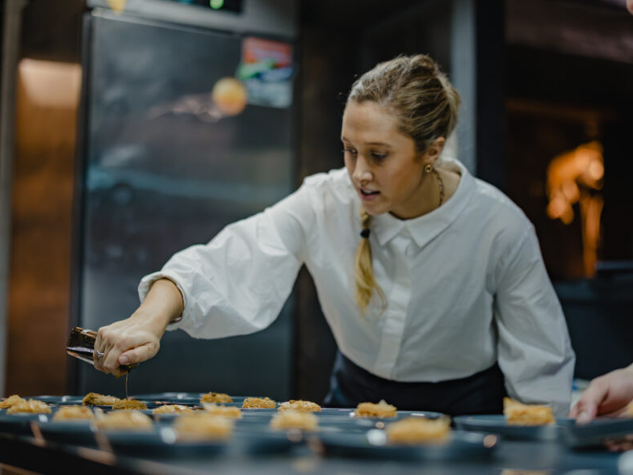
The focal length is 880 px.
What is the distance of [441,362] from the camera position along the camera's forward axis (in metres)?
1.89

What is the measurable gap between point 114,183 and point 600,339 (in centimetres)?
181

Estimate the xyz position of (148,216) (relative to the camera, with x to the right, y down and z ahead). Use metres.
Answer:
(-0.61, -0.08, 3.23)

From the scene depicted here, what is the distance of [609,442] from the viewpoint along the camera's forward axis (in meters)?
0.92

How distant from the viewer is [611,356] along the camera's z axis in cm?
304

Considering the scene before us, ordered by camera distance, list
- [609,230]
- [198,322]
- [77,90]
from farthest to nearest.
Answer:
[609,230], [77,90], [198,322]

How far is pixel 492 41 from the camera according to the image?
297cm

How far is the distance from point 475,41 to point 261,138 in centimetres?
96

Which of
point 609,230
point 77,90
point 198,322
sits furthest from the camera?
point 609,230

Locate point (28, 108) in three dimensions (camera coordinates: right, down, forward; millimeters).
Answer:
(-1155, -518, 3568)

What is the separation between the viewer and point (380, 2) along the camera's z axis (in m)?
3.36

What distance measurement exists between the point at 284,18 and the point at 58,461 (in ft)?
9.23

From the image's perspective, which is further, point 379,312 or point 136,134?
point 136,134

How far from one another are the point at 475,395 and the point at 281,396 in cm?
166

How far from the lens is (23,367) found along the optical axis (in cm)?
347

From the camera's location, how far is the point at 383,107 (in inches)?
70.7

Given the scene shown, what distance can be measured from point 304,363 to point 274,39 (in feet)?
4.26

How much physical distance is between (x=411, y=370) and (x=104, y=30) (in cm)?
187

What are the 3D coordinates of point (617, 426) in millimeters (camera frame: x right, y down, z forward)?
(295, 186, 857)

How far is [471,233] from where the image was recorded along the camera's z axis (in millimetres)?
1866

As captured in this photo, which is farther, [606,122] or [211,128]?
[606,122]

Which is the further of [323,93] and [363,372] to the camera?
[323,93]

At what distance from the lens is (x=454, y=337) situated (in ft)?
6.19
